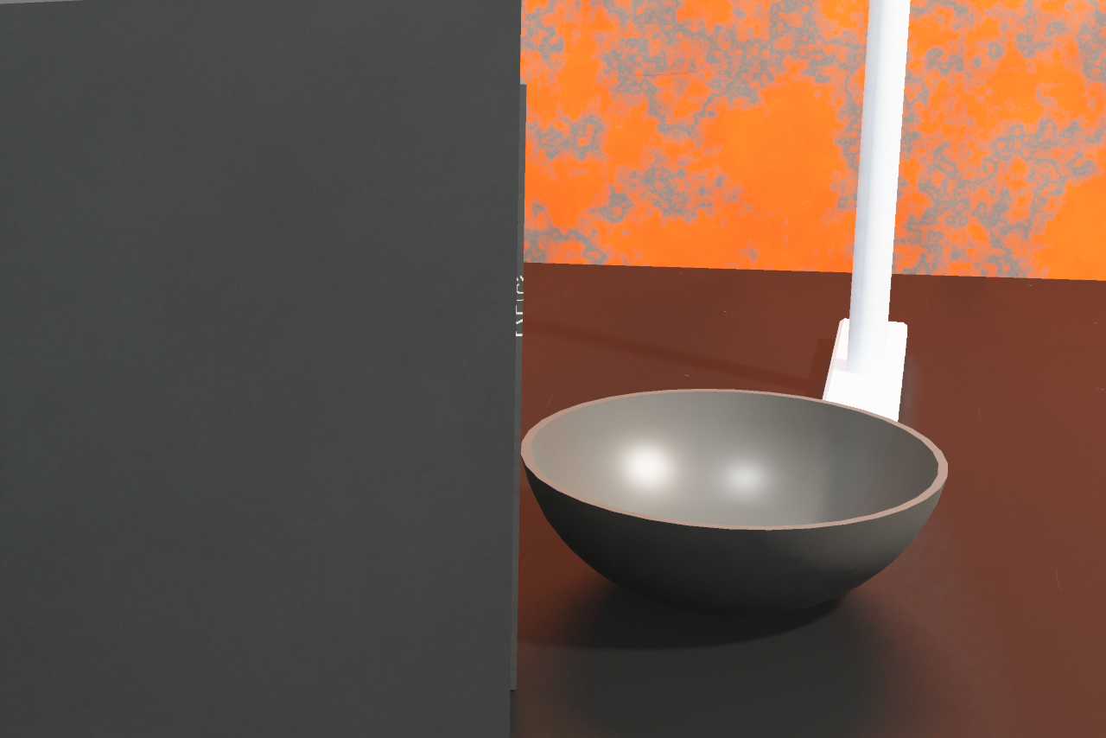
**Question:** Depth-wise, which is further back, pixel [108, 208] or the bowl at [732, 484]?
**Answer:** bowl at [732, 484]

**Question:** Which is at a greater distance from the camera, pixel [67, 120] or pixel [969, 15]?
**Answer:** pixel [969, 15]

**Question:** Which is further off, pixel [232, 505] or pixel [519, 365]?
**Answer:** pixel [519, 365]

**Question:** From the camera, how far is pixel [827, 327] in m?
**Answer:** 0.980

